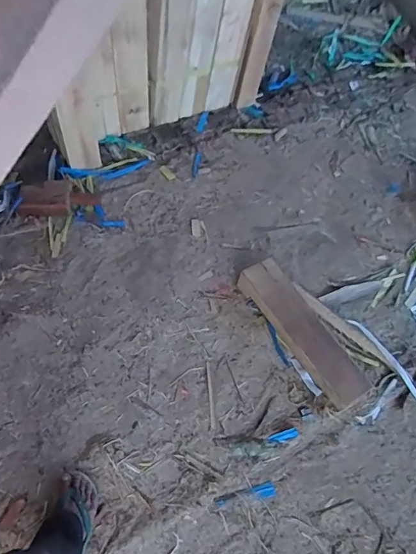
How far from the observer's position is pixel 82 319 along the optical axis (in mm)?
1390

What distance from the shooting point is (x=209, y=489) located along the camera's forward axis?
1.154 m

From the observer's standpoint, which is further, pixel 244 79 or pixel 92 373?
pixel 244 79

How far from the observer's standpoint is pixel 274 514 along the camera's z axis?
1.137 metres

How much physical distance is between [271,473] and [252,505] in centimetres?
10.7

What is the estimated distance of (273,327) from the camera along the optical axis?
4.809ft

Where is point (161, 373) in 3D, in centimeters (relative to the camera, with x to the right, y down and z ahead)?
(-14.9, 31.2, 135.2)

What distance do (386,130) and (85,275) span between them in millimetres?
1478

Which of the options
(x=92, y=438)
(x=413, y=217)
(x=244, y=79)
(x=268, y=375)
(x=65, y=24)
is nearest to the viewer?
(x=65, y=24)

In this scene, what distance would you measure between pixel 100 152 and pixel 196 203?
1.481ft

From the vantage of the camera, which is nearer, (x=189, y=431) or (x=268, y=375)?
(x=189, y=431)

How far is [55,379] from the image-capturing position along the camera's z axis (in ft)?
4.181

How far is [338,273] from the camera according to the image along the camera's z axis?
162.6 centimetres

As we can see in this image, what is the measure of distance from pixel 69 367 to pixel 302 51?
6.300 ft

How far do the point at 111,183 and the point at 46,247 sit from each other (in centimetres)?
38.4

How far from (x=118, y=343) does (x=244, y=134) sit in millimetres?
1105

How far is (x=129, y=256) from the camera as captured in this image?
1.553 m

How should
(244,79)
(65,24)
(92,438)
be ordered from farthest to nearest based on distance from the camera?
(244,79) > (92,438) > (65,24)

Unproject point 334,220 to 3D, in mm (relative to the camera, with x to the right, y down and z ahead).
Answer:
(498, -212, 1765)

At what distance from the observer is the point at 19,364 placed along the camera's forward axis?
50.31 inches

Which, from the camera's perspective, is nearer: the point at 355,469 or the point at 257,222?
the point at 355,469

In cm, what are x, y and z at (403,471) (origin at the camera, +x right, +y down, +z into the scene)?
(57.9, 57.8, 122.8)

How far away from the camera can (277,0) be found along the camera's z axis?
1725mm
